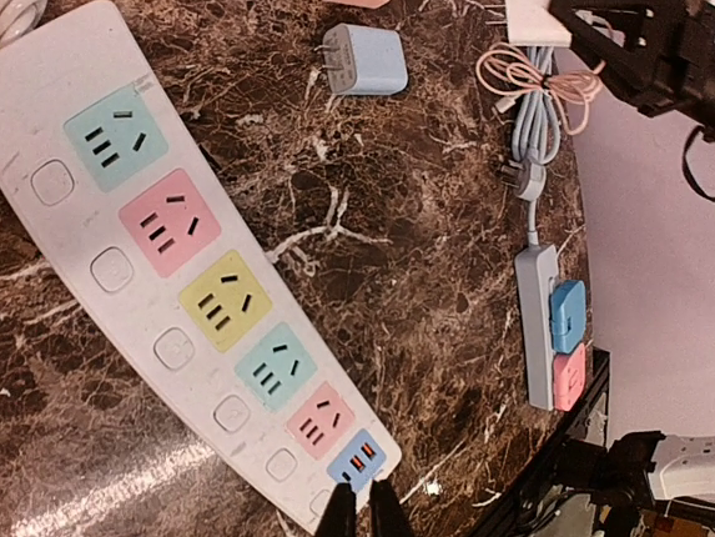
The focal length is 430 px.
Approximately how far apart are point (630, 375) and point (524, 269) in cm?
40.2

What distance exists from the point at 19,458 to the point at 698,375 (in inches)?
30.32

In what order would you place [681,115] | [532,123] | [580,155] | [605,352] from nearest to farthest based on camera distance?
[532,123], [681,115], [580,155], [605,352]

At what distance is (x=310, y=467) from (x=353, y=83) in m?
0.213

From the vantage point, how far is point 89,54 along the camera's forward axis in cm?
13.2

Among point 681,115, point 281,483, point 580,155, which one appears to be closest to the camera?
point 281,483

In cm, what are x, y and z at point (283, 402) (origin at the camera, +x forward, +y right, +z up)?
(19.9, -3.6, -6.5)

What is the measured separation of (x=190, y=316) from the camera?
0.554 feet

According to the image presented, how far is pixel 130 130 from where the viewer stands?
0.148m

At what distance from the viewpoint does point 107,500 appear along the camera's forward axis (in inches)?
6.60

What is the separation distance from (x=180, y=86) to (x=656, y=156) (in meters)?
0.562

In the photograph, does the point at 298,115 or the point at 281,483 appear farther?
the point at 298,115

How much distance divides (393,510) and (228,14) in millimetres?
238

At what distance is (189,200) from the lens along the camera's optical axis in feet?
0.546

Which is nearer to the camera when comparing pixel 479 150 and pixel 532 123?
pixel 479 150

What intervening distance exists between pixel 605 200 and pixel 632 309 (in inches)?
6.73

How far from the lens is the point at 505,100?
0.367m

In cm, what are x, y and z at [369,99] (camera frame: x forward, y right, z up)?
(26.6, 0.8, 11.1)

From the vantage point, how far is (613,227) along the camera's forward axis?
21.33 inches

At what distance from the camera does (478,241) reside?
1.135 feet

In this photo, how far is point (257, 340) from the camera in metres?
0.189

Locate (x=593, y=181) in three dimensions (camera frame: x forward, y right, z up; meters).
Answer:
(0.541, 0.338, 0.124)

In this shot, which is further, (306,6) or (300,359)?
(306,6)
